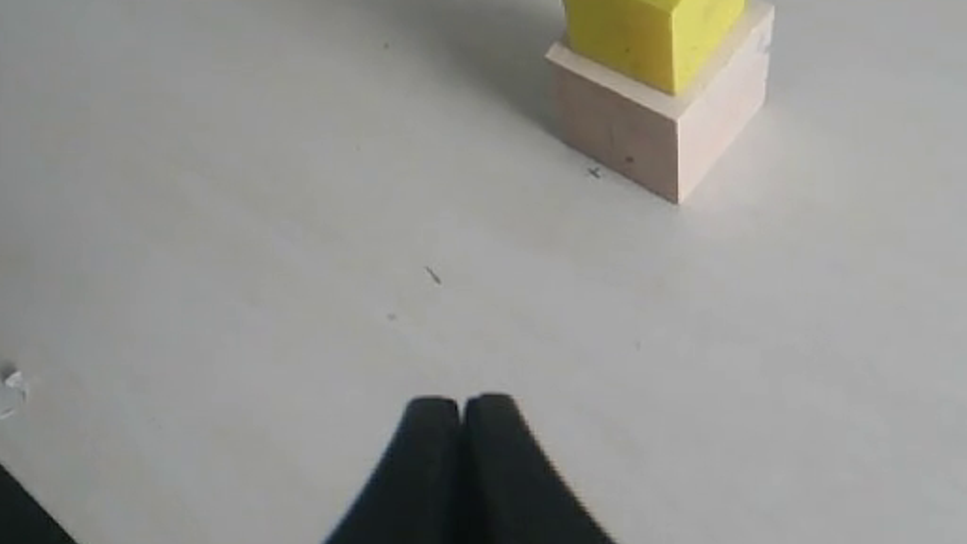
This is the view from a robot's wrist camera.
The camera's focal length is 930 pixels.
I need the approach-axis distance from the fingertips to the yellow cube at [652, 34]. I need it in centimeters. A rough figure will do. 31
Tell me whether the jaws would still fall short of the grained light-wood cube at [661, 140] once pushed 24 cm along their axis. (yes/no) yes
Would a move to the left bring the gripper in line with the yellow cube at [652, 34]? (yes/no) no
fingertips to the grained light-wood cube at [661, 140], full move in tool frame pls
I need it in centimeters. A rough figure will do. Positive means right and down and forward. (+11, +5, +33)
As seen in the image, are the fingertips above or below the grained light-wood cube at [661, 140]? below
